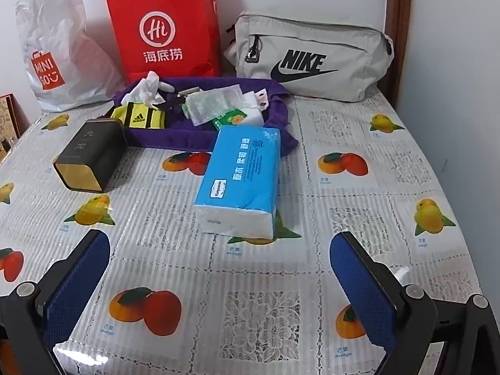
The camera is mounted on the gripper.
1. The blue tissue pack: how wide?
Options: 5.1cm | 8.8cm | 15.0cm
8.8cm
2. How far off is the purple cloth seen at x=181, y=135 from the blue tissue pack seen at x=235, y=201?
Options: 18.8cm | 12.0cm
18.8cm
